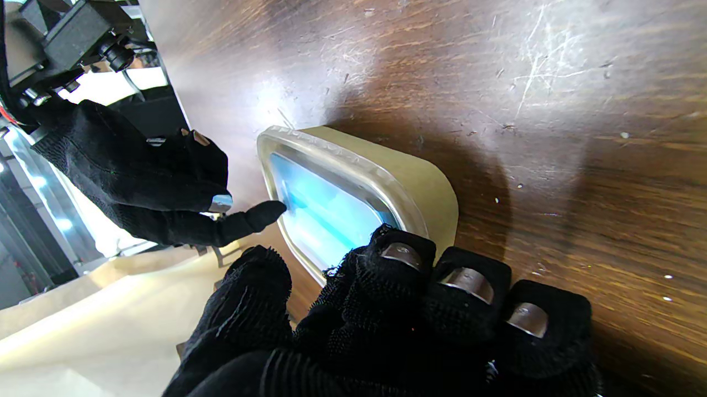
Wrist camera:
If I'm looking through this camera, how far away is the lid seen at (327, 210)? 216 mm
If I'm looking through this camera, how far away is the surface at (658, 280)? 100 mm
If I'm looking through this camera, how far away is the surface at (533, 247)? 132 mm
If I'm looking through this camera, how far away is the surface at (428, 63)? 141 mm
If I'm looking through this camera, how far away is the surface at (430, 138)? 155 mm
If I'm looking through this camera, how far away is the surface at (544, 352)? 83 mm
